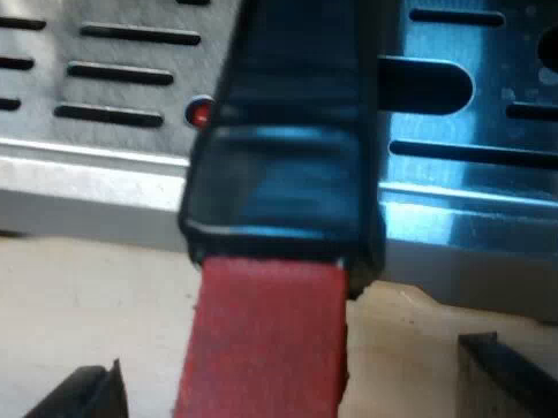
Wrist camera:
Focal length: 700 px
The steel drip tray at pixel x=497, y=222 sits 207 mm from the camera.
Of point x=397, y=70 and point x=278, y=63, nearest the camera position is point x=278, y=63.
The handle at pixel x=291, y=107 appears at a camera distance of 105 mm.
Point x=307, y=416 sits 87 mm from the camera.
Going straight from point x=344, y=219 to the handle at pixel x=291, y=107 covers 20 mm.
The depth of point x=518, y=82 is 222 mm.
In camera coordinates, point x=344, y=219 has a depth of 97 mm.
